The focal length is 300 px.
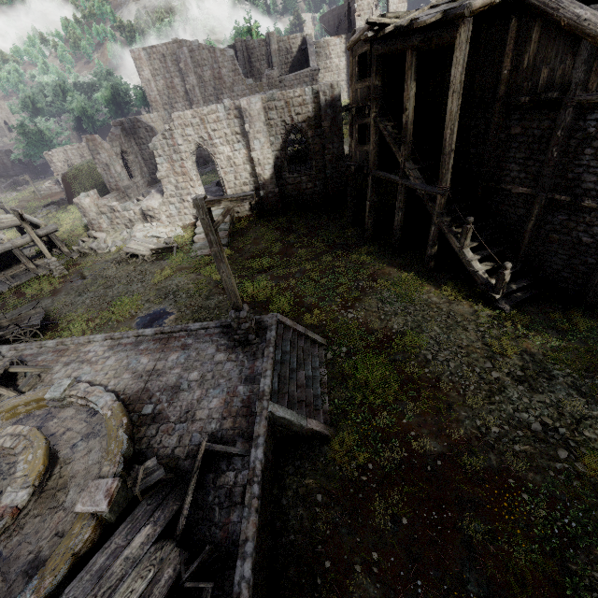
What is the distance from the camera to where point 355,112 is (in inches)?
593

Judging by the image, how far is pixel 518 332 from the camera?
34.3ft

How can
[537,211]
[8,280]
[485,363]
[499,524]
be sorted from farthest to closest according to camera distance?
[8,280]
[537,211]
[485,363]
[499,524]

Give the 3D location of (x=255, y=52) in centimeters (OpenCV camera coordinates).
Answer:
(-588, -3330, 4044)

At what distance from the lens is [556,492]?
22.1 ft

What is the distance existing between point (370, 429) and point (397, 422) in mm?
816

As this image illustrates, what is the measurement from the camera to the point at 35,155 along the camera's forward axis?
175 ft

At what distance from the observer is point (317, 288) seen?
14555mm

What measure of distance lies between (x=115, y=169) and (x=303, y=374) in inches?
1054

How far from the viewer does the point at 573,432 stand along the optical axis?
7.65 meters

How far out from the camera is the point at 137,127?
28.8 metres

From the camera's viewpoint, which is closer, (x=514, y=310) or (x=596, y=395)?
(x=596, y=395)

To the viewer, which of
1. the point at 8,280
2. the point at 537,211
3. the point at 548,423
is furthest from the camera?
the point at 8,280

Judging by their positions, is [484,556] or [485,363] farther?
[485,363]

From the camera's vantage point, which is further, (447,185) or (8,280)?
(8,280)

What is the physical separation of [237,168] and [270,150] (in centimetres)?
278

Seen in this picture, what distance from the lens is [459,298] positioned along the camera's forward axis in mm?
12289

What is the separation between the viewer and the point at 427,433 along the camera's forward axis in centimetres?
821

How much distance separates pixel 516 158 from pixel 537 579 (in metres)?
12.5

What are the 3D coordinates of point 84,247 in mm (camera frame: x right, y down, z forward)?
(-17011, -4114, 23719)

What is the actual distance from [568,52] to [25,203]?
208 ft

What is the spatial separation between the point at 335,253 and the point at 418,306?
21.9ft

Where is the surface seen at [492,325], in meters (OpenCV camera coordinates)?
(7.09, 0.97, 10.94)
